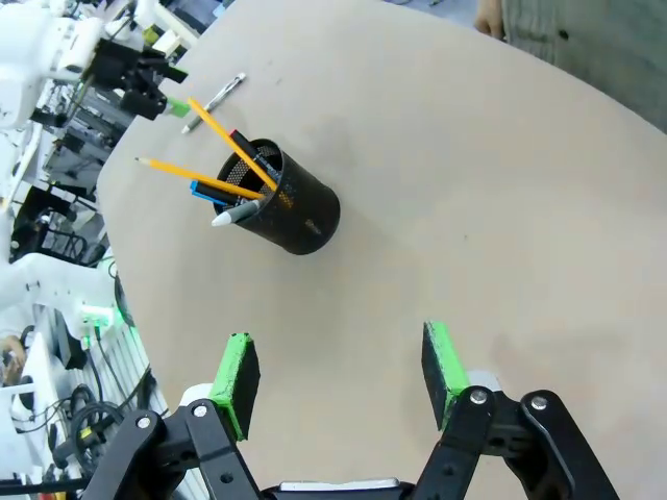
Tell me which of point (74, 178) and point (502, 374) is more distant from the lens. Reply in plain English. -> I think point (74, 178).
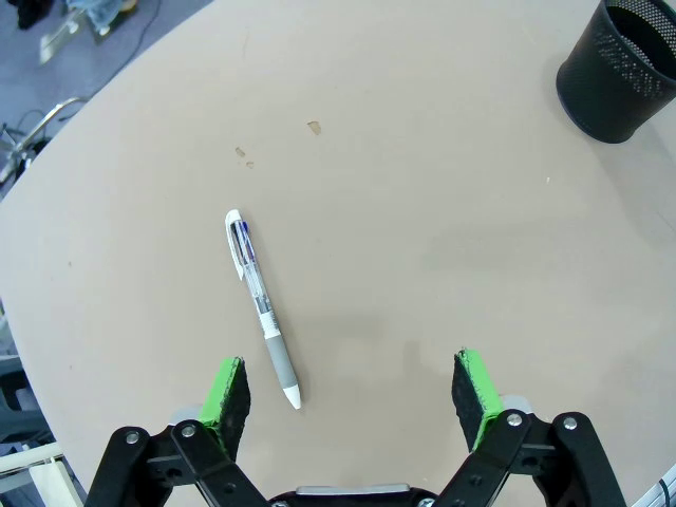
Tell me which of point (621, 235) and the pen holder seen at (618, 69) is more distant from the lens. Reply in plain English. -> I think point (621, 235).
